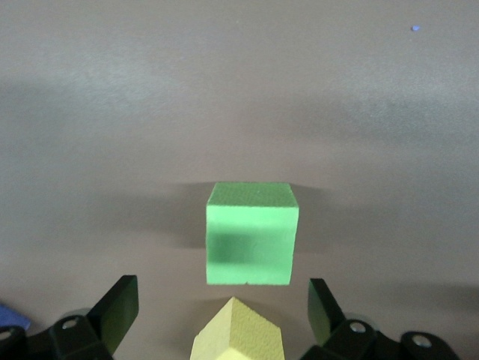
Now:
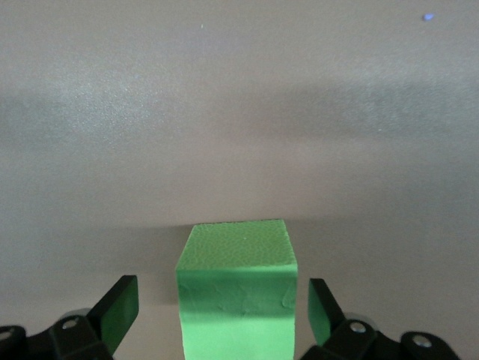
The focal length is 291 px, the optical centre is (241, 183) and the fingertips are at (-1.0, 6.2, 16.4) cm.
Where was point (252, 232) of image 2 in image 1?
[263, 188]
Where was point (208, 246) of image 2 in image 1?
[229, 195]
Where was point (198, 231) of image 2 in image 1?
[220, 186]
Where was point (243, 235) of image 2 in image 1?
[256, 190]
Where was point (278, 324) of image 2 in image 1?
[280, 254]
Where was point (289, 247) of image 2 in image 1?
[292, 198]
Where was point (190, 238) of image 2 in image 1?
[214, 190]
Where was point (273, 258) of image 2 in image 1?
[280, 203]
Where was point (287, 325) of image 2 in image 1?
[287, 256]
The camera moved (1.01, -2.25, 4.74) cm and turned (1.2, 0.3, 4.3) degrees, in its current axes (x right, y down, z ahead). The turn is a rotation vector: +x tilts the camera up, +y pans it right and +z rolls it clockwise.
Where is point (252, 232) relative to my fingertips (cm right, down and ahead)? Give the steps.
Match in image 1: (263, 188)
Lens distortion: small
Without the rotation = (263, 188) rotated by (-1.2, -0.3, -4.3) degrees = (262, 192)
Shift in y = 192 - 232 = -40 px
Pixels from centre = 192 - 183 = 9 px
Depth = (focal length * move down - pixels from centre * move ahead) / shift = (291 * (-2.25) - 9 * 4.74) / (-40) = (-654.75 - 42.66) / (-40) = -697.41 / (-40) = 17.4 cm
Right of the camera = (x - centre x) * depth / focal length = (252 - 241) * 17.4 / 291 = 0.7 cm
Down from the camera = (y - centre y) * depth / focal length = (232 - 183) * 17.4 / 291 = 2.9 cm
Offset = (right, down, depth) - fingertips = (0.7, 2.9, 17.4) - (-1.0, 6.2, 16.4) = (1.7, -3.3, 1.0) cm
Between the fingers? no
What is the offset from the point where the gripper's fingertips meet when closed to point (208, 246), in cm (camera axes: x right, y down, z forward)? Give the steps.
Match in image 1: (229, 195)
Lens distortion: small
Without the rotation = (229, 195) rotated by (-1.2, -0.3, -4.3) degrees = (229, 202)
Shift in y = 202 - 246 = -44 px
Pixels from centre = 202 - 183 = 19 px
Depth = (focal length * move down - pixels from centre * move ahead) / shift = (291 * (-2.25) - 19 * 4.74) / (-44) = (-654.75 - 90.06) / (-44) = -744.81 / (-44) = 16.9 cm
Right of the camera = (x - centre x) * depth / focal length = (208 - 241) * 16.9 / 291 = -1.9 cm
Down from the camera = (y - centre y) * depth / focal length = (246 - 183) * 16.9 / 291 = 3.7 cm
Offset = (right, down, depth) - fingertips = (-1.9, 3.7, 16.9) - (-1.0, 6.2, 16.4) = (-0.9, -2.5, 0.5) cm
Between the fingers? no
